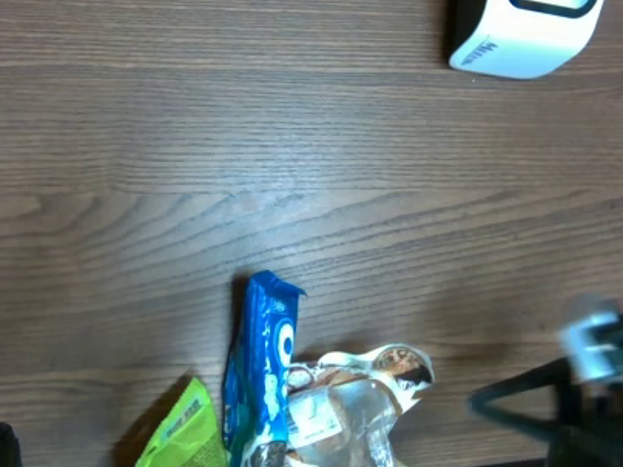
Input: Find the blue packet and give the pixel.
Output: <262, 396>
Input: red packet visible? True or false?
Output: False.
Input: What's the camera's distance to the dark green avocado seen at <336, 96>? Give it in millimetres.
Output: Not visible.
